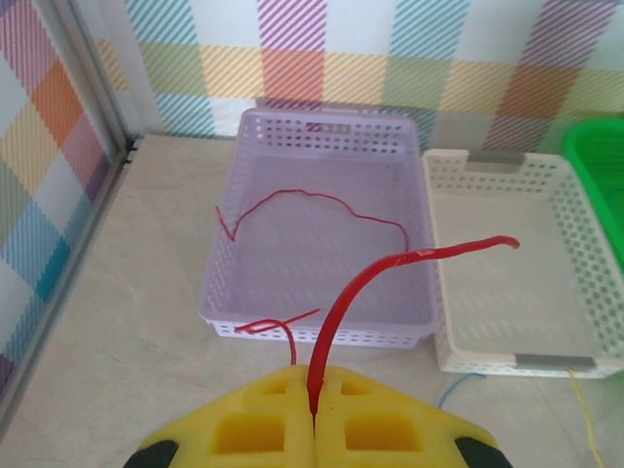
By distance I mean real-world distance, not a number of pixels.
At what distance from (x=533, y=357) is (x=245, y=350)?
31.2 cm

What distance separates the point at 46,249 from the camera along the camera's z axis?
0.595m

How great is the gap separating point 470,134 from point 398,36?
0.210 m

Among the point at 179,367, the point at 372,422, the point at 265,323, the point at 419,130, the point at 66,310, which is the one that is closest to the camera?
the point at 372,422

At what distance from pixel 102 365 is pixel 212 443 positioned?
0.515 meters

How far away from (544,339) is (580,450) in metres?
0.122

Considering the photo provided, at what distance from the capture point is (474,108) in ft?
2.145

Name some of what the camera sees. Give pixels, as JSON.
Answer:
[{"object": "fine red strand", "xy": [301, 191]}, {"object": "red cable", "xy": [346, 291]}]

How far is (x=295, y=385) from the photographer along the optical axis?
0.081 metres

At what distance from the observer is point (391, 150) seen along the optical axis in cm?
68.6

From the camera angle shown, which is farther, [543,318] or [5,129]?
[543,318]

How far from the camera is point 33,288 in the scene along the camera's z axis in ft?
1.887

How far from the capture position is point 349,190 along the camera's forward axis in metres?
0.665

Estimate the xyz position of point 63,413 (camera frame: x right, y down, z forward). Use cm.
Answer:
(-27.1, 19.5, 47.9)

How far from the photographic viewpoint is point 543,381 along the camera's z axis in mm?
508

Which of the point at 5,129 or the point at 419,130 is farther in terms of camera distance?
the point at 419,130

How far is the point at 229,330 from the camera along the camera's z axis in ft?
1.674

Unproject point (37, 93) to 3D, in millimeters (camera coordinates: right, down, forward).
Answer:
(-349, -178, 550)
